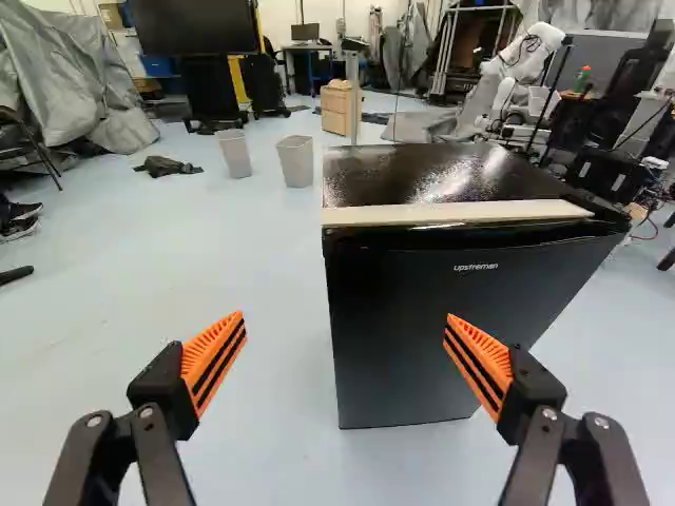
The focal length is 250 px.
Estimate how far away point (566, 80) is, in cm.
243.4
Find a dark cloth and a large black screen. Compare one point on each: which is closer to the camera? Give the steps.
Dark cloth: at (167, 167), depth ≈ 253.2 cm
Large black screen: at (197, 26), depth ≈ 281.2 cm
Compare the depths: 253.2 < 281.2
Closer: dark cloth
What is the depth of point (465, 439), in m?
0.816
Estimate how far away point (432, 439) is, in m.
0.816
